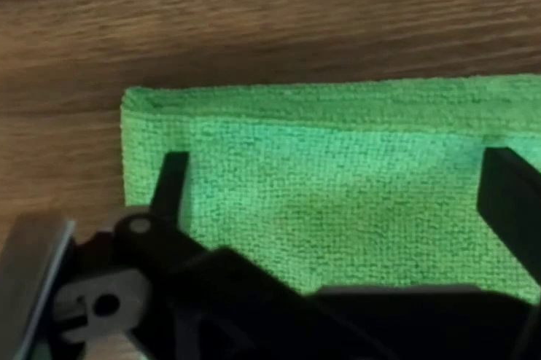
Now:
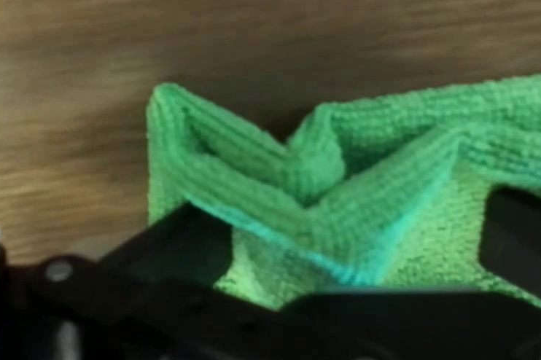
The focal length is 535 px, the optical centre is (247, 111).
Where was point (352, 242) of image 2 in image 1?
out of view
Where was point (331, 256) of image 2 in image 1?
out of view
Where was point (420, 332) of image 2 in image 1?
on the gripper
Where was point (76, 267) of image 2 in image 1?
on the gripper
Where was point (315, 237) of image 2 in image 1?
out of view
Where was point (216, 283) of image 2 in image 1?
on the gripper
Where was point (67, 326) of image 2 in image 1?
on the gripper
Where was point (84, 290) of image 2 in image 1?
on the gripper
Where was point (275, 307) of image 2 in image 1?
on the gripper
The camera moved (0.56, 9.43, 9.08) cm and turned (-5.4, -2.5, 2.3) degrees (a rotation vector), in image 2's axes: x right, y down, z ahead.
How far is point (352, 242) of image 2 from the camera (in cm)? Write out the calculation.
In image 1: out of view, so can't triangulate
Depth ≈ 11.3 cm
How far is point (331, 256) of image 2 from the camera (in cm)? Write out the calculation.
In image 1: out of view, so can't triangulate
Depth ≈ 11.2 cm
